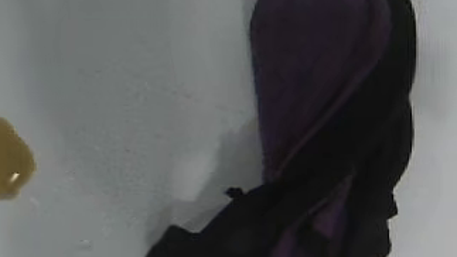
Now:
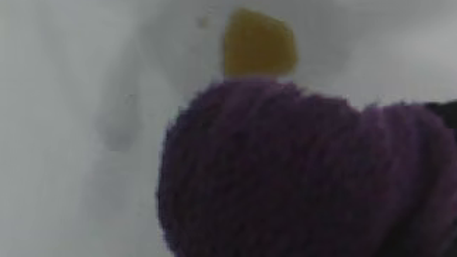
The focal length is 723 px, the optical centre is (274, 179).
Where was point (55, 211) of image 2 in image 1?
out of view
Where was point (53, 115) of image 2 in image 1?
out of view
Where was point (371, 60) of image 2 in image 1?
out of view
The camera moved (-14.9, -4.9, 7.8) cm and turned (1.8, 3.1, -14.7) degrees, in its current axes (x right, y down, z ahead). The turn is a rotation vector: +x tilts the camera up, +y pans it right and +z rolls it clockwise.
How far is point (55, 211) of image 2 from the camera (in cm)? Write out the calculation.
In image 1: out of view, so can't triangulate
Depth by eye ≈ 25.0 cm
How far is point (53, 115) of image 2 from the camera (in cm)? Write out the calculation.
In image 1: out of view, so can't triangulate
Depth by eye ≈ 24.6 cm
